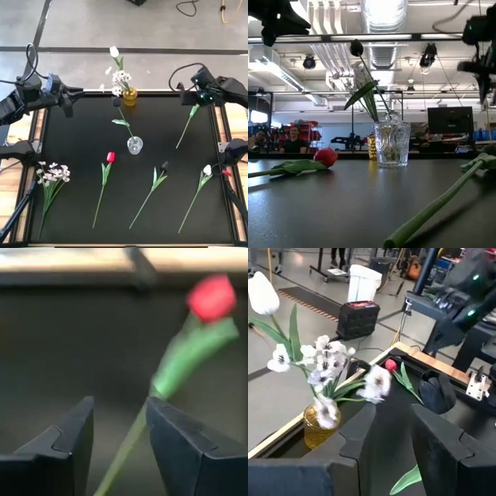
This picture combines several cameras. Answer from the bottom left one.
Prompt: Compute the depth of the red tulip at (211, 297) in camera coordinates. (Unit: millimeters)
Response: 244 mm.

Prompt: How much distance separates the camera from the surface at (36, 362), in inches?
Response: 10.9 in.

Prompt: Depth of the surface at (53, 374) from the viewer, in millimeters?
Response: 275 mm.

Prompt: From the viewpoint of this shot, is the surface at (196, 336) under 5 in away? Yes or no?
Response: No.

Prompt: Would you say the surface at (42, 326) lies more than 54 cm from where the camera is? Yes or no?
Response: No.

